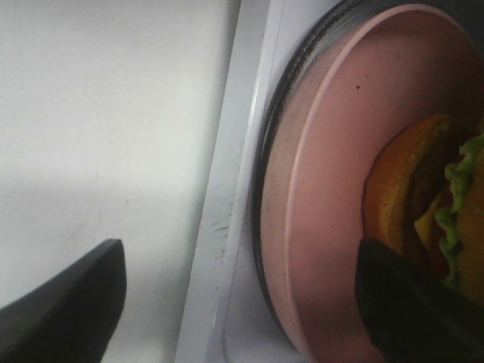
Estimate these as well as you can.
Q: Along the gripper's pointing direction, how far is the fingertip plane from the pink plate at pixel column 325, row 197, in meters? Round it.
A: 0.09 m
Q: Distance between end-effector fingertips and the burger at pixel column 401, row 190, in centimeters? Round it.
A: 12 cm
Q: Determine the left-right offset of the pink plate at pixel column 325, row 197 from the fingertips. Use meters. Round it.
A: Right: 0.05 m
